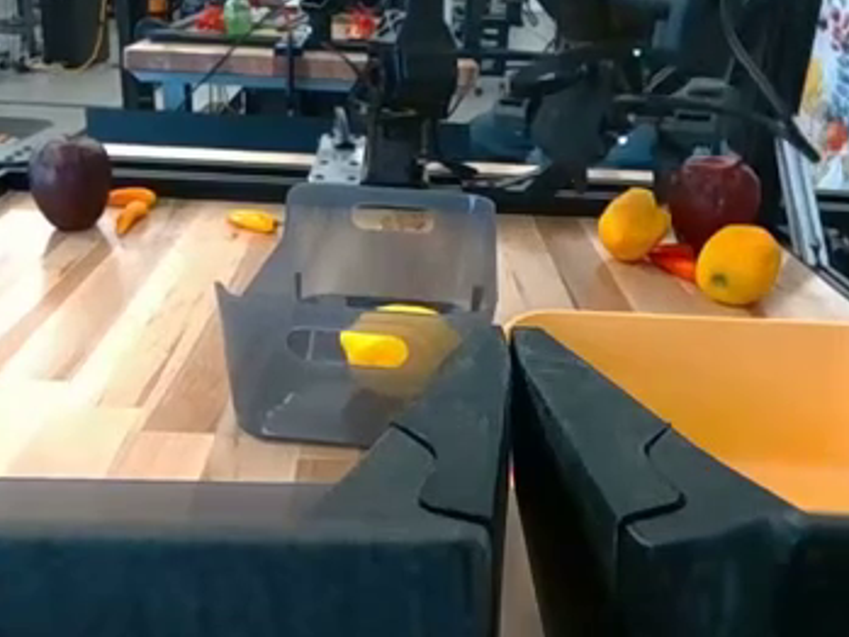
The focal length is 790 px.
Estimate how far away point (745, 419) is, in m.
0.382
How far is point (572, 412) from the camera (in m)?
0.078
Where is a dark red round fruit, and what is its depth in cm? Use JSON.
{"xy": [74, 171], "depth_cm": 63.9}
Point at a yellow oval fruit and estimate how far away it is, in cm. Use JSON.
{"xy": [743, 256], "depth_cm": 59.3}
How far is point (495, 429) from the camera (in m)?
0.074
